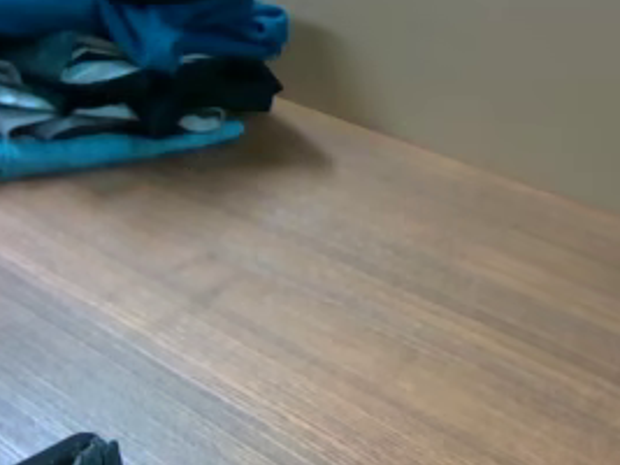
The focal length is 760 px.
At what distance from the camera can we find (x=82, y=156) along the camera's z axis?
2.076 ft

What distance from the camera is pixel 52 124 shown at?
0.609 metres

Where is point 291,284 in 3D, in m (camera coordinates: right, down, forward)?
(-0.009, 0.033, 0.499)

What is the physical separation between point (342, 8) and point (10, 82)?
29.9 centimetres

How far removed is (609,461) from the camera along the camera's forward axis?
14.19 inches

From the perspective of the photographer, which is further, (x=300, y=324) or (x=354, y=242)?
(x=354, y=242)

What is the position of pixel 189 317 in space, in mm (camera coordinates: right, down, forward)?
(-66, 49, 464)

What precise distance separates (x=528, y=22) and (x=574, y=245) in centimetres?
19.5

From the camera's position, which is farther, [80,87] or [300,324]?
[80,87]

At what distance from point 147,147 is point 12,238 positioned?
15.3cm

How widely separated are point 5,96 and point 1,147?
0.037m

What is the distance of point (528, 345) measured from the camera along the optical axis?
1.464 ft

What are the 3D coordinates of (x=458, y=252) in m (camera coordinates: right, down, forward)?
(0.110, 0.015, 0.545)

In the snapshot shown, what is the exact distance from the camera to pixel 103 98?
2.026 feet

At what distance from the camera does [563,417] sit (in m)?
0.389

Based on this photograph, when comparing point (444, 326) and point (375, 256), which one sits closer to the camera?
point (444, 326)

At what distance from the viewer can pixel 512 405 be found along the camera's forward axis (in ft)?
1.300

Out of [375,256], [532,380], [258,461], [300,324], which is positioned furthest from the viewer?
[375,256]

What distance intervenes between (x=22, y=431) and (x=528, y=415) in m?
0.243

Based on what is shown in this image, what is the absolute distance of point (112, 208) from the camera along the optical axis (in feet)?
1.920

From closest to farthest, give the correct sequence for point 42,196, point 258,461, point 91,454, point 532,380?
point 91,454 < point 258,461 < point 532,380 < point 42,196

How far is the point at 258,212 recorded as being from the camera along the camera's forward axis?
58.9 cm

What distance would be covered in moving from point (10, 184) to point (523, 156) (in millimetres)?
409
